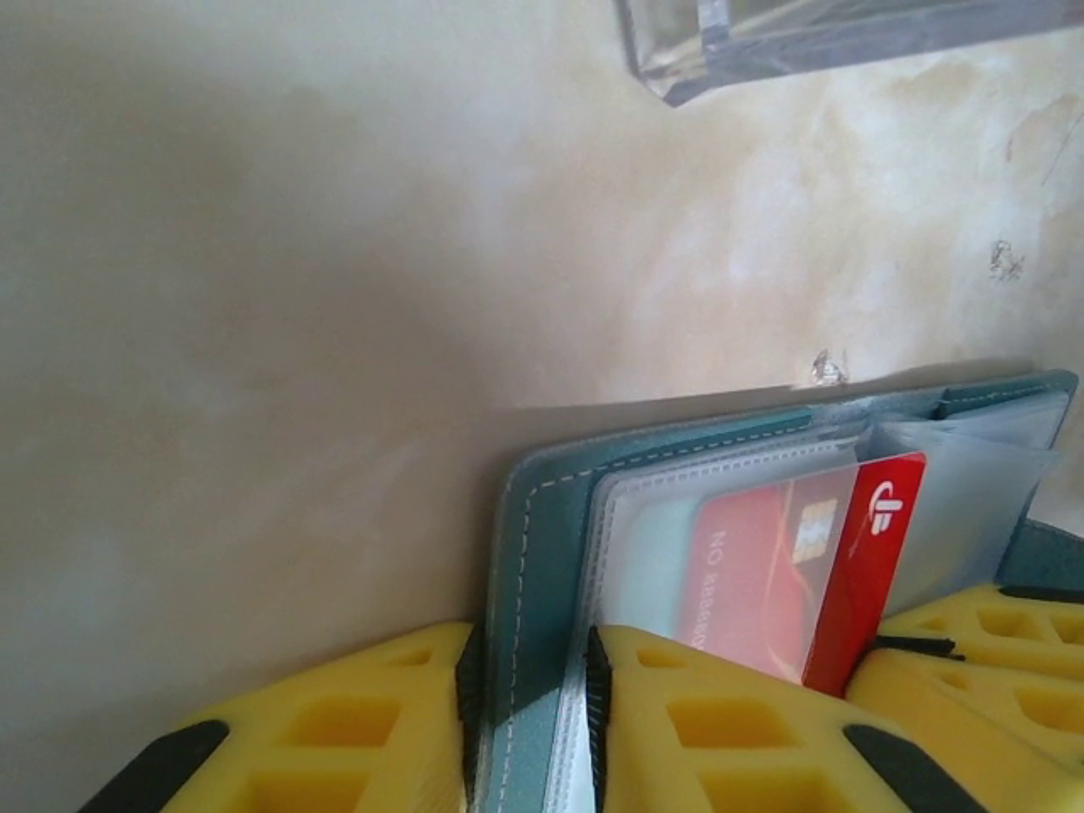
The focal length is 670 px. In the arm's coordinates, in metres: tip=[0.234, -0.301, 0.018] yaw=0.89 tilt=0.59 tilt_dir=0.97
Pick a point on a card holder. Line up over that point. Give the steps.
Card holder: pixel (551, 508)
Going straight down, the gripper lands at: (536, 655)
Error right in the picture ≈ 0.000 m
Error up in the picture ≈ 0.026 m
Picture right, in the arm's axes = (cos(yaw), sin(yaw)) = (cos(0.89), sin(0.89)) = (0.629, 0.777)
Picture up, in the arm's axes = (-sin(yaw), cos(yaw)) = (-0.777, 0.629)
Move = error right × picture right + error up × picture up = 0.000 × (0.629, 0.777) + 0.026 × (-0.777, 0.629) = (-0.020, 0.016) m
New position = tip + move = (0.234, -0.301) + (-0.020, 0.016) = (0.214, -0.285) m
Length of the move = √((-0.020)² + 0.016²) = 0.026 m
Lined up before the move (within 0.02 m)? 0.026 ≥ 0.02, so no
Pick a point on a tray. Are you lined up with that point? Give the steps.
Tray: pixel (813, 34)
Going straight down, the gripper lands at: (536, 655)
Error right in the picture ≈ 0.043 m
Error up in the picture ≈ 0.080 m
Picture right, in the arm's axes = (cos(yaw), sin(yaw)) = (cos(0.89), sin(0.89)) = (0.629, 0.777)
Picture up, in the arm's axes = (-sin(yaw), cos(yaw)) = (-0.777, 0.629)
Move = error right × picture right + error up × picture up = 0.043 × (0.629, 0.777) + 0.080 × (-0.777, 0.629) = (-0.035, 0.084) m
New position = tip + move = (0.234, -0.301) + (-0.035, 0.084) = (0.199, -0.217) m
Length of the move = √((-0.035)² + 0.084²) = 0.091 m
Lined up (within 0.02 m)? 0.091 ≥ 0.02, so no
